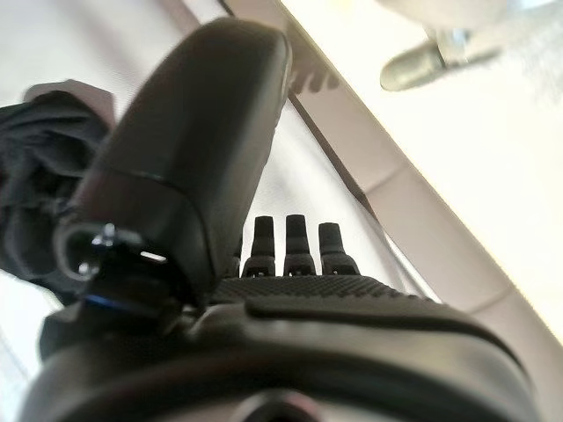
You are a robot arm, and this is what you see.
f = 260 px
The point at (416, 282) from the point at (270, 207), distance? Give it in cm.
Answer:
About 23.8 centimeters.
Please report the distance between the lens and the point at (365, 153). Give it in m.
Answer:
About 0.408 meters.
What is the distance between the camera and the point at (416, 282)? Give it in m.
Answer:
About 0.374 meters.
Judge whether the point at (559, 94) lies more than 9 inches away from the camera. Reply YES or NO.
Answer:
YES.
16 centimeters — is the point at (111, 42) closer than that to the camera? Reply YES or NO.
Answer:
NO.
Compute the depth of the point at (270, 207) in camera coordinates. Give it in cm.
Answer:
About 32.3 centimeters.
